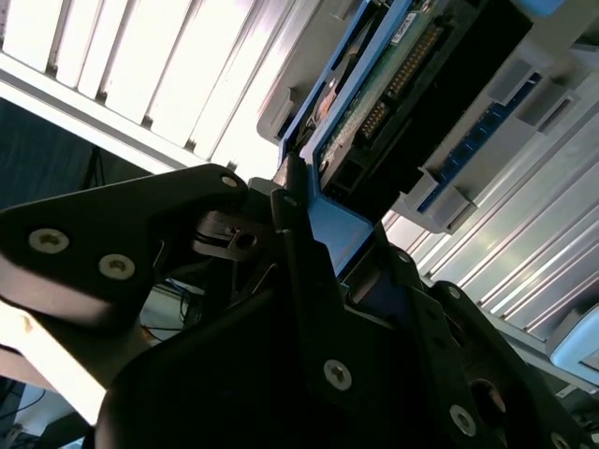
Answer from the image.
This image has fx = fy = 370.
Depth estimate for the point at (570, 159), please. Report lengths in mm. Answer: Roughly 332mm.
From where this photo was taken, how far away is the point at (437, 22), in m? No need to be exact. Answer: Roughly 0.11m.
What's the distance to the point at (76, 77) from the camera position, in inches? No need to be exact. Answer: Roughly 12in.
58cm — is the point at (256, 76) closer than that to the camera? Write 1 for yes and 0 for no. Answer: 1
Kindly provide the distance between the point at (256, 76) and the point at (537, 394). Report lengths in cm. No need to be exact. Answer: Roughly 27cm.
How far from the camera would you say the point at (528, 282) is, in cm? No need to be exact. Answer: Roughly 41cm.
